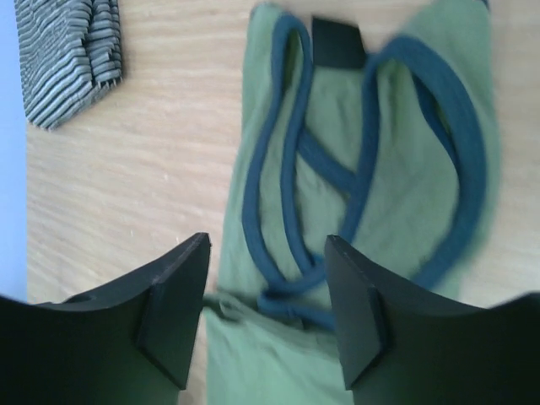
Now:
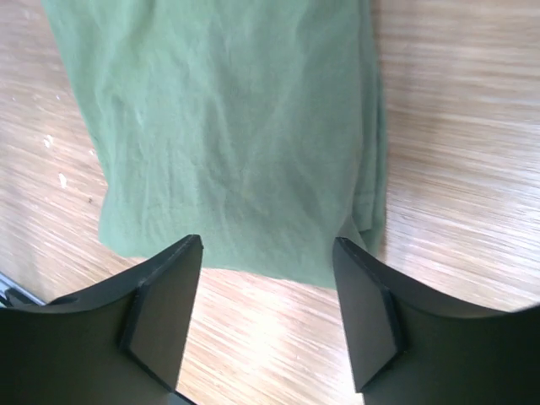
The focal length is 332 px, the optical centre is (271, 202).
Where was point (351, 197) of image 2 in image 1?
hidden
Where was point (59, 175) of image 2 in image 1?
hidden
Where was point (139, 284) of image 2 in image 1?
on the gripper
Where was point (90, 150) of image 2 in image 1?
hidden
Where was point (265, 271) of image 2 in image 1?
out of view
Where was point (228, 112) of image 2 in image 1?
hidden
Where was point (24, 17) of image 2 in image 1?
[163, 177]
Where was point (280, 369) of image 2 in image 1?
out of view
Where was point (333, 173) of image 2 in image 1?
hidden
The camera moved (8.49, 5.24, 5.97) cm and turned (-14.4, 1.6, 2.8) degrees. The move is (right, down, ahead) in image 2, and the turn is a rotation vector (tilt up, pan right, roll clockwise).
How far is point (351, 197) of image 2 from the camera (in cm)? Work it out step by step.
Match in image 1: hidden, so can't triangulate
Depth ≈ 18.9 cm
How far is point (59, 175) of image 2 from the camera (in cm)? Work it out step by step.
Match in image 1: hidden, so can't triangulate
Depth ≈ 35.3 cm
